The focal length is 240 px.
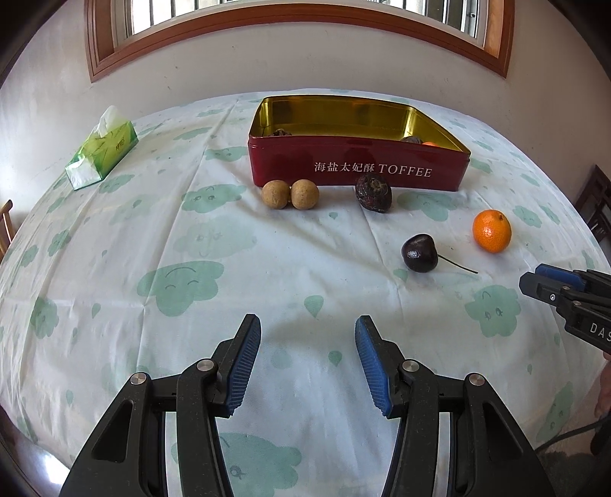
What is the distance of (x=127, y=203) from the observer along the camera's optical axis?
0.683ft

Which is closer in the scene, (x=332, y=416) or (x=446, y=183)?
(x=332, y=416)

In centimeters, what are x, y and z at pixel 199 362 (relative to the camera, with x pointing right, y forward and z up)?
(-4.0, 7.5, -3.8)

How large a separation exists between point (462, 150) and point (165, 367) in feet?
1.113

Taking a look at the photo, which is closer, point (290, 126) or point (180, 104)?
point (290, 126)

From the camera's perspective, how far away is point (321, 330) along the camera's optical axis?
0.130 meters

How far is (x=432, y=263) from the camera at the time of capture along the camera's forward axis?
0.146 metres

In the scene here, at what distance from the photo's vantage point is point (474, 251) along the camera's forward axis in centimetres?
17.0

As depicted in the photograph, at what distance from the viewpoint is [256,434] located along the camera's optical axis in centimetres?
9.2

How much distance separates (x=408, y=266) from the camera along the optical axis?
0.155 meters

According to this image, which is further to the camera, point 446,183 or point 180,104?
point 180,104

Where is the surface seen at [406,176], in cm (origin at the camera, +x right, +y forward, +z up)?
(10.0, 21.2, 8.4)

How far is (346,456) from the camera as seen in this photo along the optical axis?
8.5 cm

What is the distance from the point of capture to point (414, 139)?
0.792 ft

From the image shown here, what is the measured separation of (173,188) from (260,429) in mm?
240

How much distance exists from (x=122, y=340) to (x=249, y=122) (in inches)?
14.25

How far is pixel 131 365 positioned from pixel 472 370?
218mm

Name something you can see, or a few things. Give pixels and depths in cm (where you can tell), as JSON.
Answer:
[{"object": "stem", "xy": [458, 265], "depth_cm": 16.0}, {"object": "green tissue pack", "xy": [102, 152]}, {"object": "orange", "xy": [492, 231], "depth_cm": 15.5}, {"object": "dark wrinkled fruit", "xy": [373, 192], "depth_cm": 18.3}, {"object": "red TOFFEE tin", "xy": [355, 168], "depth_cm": 20.4}]
